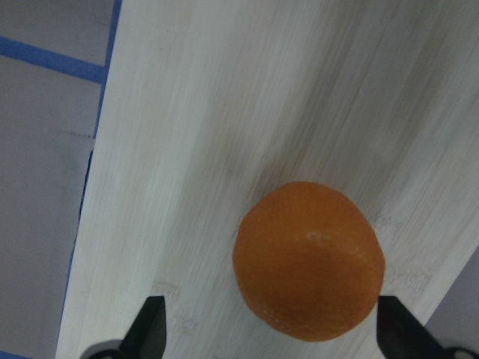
- how far is the hand from the orange at the finger tips
- Around 0.033 meters
